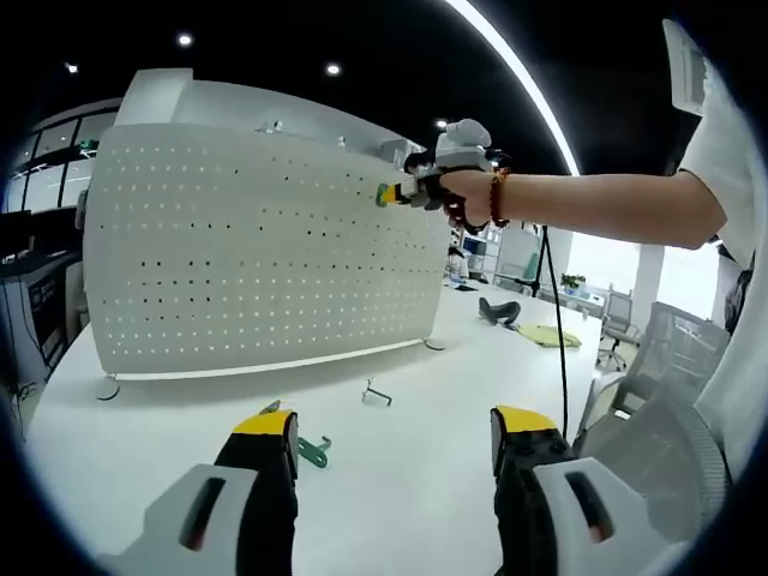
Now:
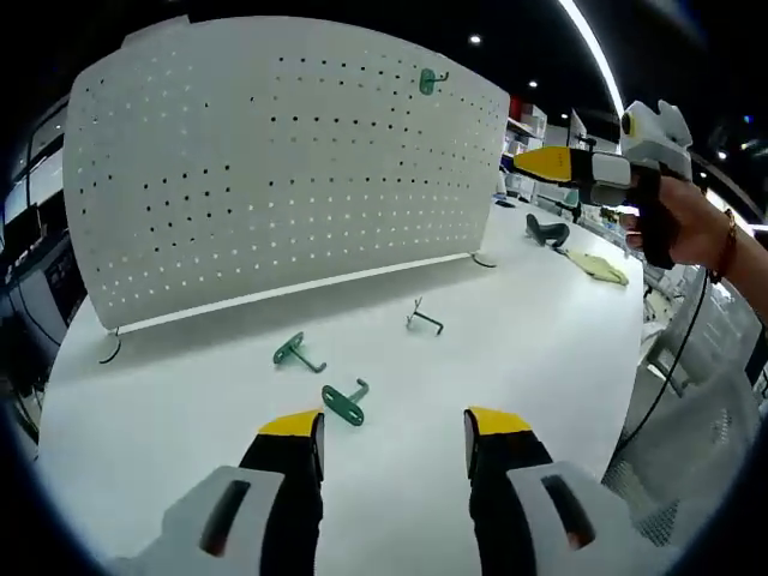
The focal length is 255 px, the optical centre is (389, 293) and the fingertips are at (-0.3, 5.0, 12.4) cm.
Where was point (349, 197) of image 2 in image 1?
[318, 294]
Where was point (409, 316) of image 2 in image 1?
[364, 392]
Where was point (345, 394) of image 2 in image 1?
[313, 444]
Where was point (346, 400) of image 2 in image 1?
[314, 448]
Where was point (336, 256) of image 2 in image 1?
[305, 342]
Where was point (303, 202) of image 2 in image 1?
[281, 298]
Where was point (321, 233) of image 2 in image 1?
[294, 324]
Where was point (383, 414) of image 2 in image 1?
[344, 464]
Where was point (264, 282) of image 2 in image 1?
[246, 359]
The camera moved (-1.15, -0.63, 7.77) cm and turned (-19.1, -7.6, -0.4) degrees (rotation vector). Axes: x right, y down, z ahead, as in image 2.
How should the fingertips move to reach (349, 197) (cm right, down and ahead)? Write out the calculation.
Same point in image 1: (318, 294)
Lens distortion: too large to triangulate
Depth ≈ 31.8 cm
Right of the camera ≈ -5.3 cm
Down from the camera ≈ -12.8 cm
Offset = (right, down, depth) − fingertips = (-5.3, -12.8, 31.8) − (-0.3, 5.0, 12.4) = (-5.0, -17.8, 19.4) cm
Would the fingertips close on that exact spot? no
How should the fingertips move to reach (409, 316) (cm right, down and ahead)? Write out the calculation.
Same point in image 1: (364, 392)
Lens distortion: too large to triangulate
Depth ≈ 31.4 cm
Right of the camera = (x − centre x) × depth ÷ focal length = (409 − 389) × 31.4 ÷ 255 = 2.5 cm
Down from the camera = (y − centre y) × depth ÷ focal length = (316 − 293) × 31.4 ÷ 255 = 2.8 cm
Offset = (right, down, depth) − fingertips = (2.5, 2.8, 31.4) − (-0.3, 5.0, 12.4) = (2.8, -2.2, 19.0) cm
Would the fingertips close on that exact spot? no
